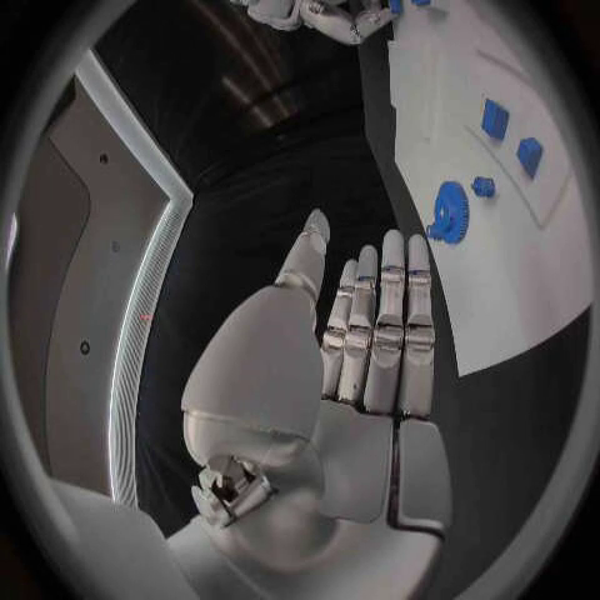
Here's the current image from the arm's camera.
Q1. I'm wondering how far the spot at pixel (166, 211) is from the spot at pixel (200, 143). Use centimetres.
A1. 58.1 centimetres

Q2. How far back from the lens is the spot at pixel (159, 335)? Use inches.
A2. 41.5 inches

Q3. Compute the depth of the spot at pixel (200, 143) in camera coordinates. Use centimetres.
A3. 100.2 centimetres

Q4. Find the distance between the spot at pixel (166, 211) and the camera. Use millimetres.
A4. 1167 millimetres

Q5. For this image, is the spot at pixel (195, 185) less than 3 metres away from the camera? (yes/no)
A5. Yes

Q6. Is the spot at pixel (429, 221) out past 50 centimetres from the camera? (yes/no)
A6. No

